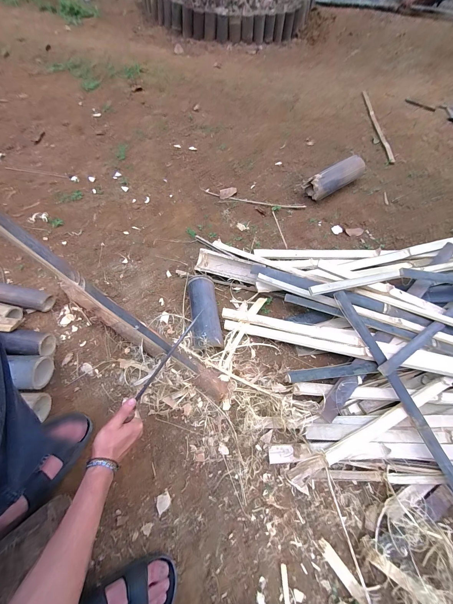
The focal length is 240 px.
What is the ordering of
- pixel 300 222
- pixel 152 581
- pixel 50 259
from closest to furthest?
pixel 50 259 → pixel 152 581 → pixel 300 222

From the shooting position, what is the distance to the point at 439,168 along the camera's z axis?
4.304 feet

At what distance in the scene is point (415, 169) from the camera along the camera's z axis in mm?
1277

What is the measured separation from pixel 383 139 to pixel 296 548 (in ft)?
6.154

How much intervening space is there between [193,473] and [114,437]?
258mm

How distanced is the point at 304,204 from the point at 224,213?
1.225ft

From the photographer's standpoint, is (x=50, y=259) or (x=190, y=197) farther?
(x=190, y=197)

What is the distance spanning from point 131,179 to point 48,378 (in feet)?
2.870

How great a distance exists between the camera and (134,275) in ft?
2.734

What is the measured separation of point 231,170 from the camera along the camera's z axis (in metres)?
1.169

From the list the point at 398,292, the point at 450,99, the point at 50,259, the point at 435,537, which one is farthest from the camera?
the point at 450,99

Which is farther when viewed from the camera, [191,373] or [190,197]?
[190,197]

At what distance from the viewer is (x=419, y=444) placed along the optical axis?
2.035 ft

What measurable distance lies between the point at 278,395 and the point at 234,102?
1659 mm

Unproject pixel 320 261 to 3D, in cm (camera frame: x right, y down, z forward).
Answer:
(35.8, -15.4, 91.0)

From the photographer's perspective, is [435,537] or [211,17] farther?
[211,17]

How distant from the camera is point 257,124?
1.362 metres

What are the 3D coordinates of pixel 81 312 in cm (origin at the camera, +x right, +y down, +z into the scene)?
(-44.8, 3.4, 73.9)

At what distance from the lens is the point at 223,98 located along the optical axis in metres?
1.460

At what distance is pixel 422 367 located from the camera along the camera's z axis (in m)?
0.648

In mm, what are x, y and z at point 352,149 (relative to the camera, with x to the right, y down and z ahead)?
(687, -834, 1308)

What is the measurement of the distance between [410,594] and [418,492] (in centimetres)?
18.8

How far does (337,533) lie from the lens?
0.553 metres
